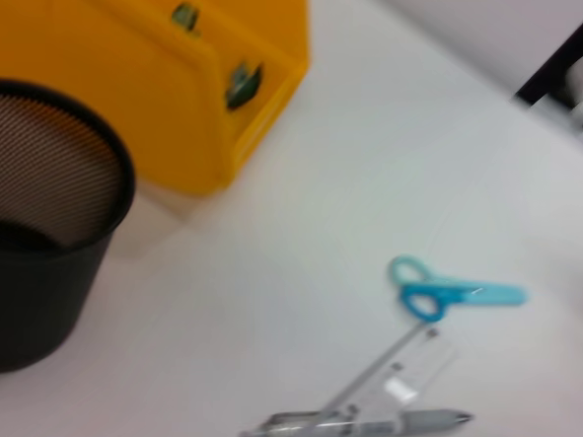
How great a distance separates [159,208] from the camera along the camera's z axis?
416mm

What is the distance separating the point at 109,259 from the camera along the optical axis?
0.37 m

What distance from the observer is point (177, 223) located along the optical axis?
415 millimetres

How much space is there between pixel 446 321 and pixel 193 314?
8.66 inches

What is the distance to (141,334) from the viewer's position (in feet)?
1.12

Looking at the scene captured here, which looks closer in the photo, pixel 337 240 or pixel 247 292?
pixel 247 292

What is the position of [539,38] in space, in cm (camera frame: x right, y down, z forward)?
(27.1, -19.7, 66.6)

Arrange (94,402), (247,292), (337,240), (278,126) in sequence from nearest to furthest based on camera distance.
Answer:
(94,402) < (247,292) < (337,240) < (278,126)

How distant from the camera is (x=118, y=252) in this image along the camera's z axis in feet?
1.23

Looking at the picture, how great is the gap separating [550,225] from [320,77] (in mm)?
319

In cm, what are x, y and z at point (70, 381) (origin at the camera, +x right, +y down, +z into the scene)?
(-11.1, 8.2, 30.5)

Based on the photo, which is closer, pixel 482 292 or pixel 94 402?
pixel 94 402

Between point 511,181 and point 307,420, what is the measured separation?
484mm

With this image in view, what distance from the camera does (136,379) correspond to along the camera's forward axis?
0.32 metres

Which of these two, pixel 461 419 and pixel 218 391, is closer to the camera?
pixel 218 391

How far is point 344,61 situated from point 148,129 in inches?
16.08

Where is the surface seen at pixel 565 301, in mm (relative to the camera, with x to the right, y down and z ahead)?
(271, 82, 599)

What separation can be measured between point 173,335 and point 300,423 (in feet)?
0.30

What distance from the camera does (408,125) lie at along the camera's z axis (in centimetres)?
70.7

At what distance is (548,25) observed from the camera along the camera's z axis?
0.66 m

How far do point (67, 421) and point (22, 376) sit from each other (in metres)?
0.03

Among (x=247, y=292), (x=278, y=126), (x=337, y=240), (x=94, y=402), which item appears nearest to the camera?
(x=94, y=402)

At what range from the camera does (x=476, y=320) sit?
0.51 metres
